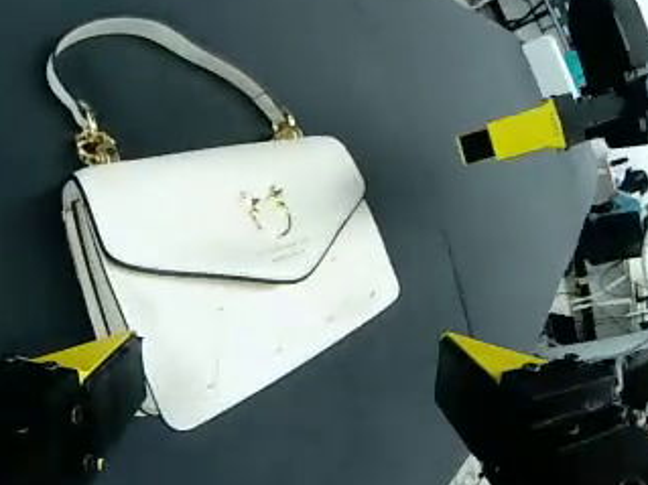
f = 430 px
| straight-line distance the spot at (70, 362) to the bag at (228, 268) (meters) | 0.140 |
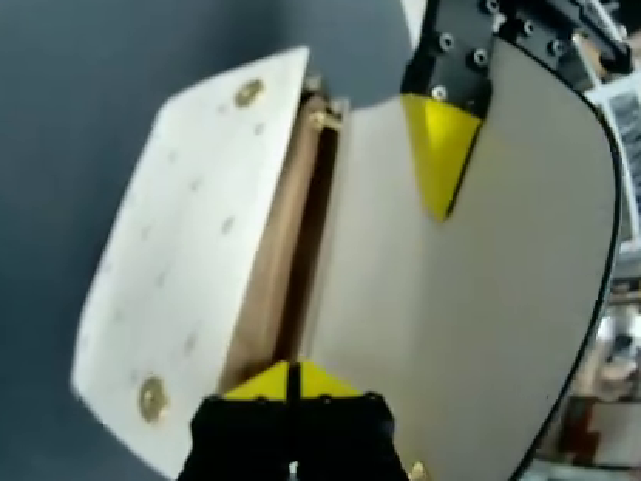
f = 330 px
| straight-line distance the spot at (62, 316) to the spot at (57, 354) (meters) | 0.031 |
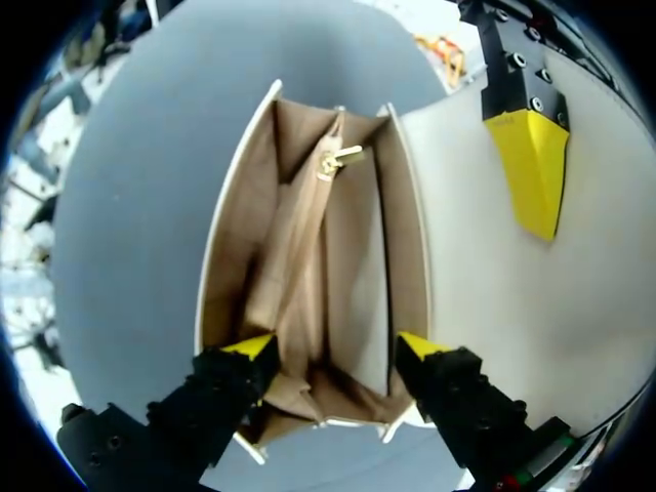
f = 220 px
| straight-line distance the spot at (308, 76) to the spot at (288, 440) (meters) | 0.447 |
